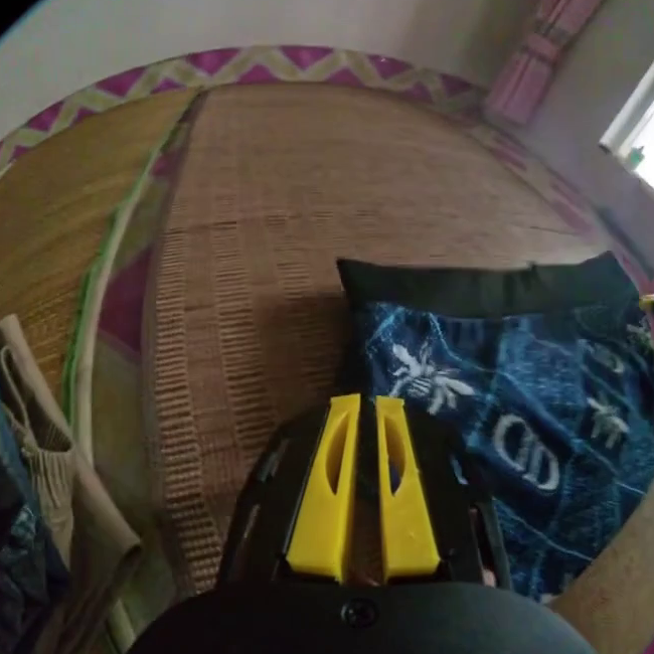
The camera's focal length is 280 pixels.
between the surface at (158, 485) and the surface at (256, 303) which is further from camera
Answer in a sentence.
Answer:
When the surface at (158, 485) and the surface at (256, 303) are compared by camera distance, the farther is the surface at (256, 303).
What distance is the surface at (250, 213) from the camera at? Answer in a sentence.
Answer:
Judging by eye, the surface at (250, 213) is 45.6 centimetres from the camera.
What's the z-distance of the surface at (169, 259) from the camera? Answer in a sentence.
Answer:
The z-distance from the camera to the surface at (169, 259) is 37.8 centimetres.
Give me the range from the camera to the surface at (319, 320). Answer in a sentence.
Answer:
Along the camera's viewing axis, the surface at (319, 320) is 34.1 centimetres out.
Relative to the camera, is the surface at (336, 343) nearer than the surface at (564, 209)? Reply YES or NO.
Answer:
YES
